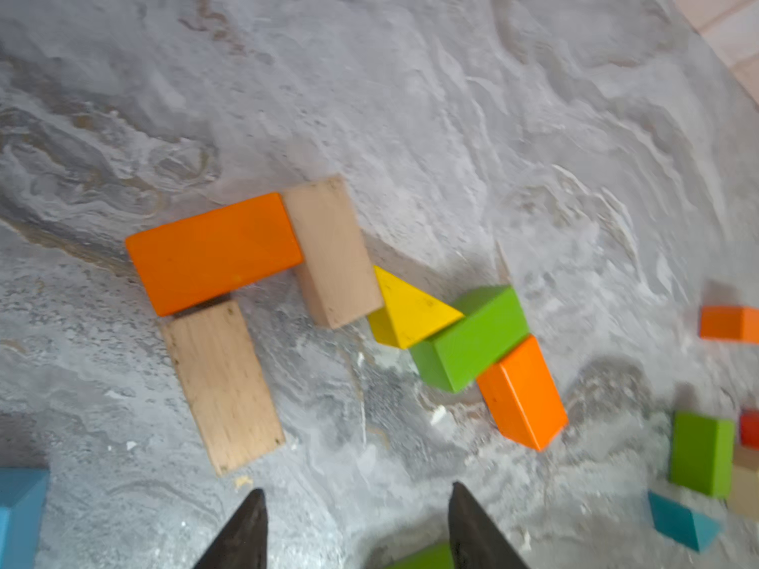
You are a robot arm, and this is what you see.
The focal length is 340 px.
### Give the up/down error between the gripper's forward axis and the long orange brick @ (214, 251), measured in the wrist camera view. (Unit: m) Format: JSON Count up as positive.
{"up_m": 0.048}

### How far do I shift left or right to line up with the long orange brick @ (214, 251) in m? Format: JSON Positive means left.
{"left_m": 0.055}

### Should the gripper go up or down in the onboard camera view so it's aimed squarely at the teal wedge @ (683, 522)? Format: JSON
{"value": "down"}

### In the gripper's frame of reference, is the yellow wedge @ (407, 308) up or down from the jaws' axis, and how much in m? Format: JSON Count up as positive.
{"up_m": 0.015}

### Lateral offset, tool tip to the teal wedge @ (683, 522) in m? Format: JSON Positive means left.
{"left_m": -0.256}

### How far does the yellow wedge @ (407, 308) sit to either side of the jaws in m? Format: JSON Use signs: + is left.
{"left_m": -0.023}

